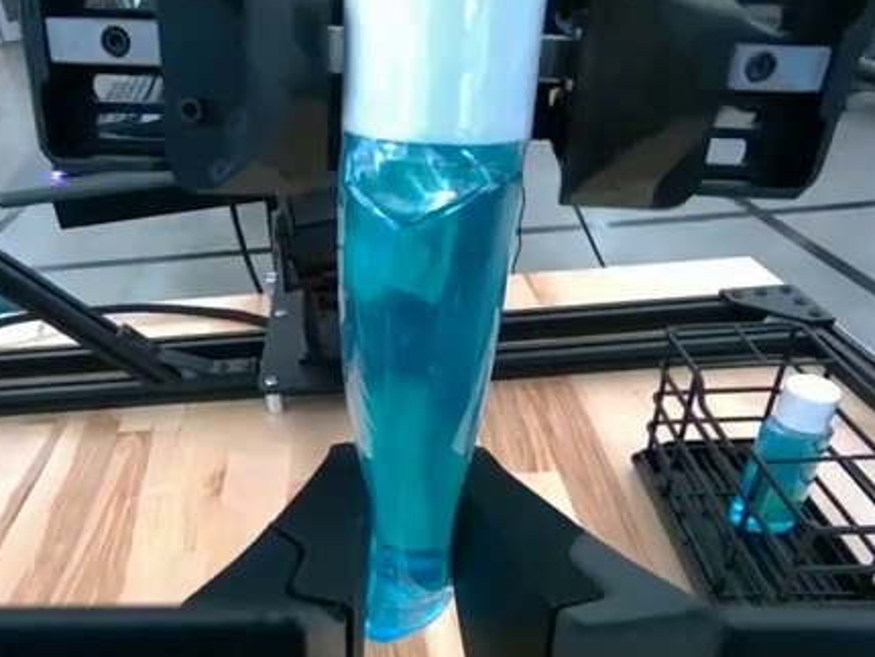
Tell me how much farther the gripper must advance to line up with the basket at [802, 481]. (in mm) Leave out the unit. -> 181
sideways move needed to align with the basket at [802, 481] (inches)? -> right: 8.4
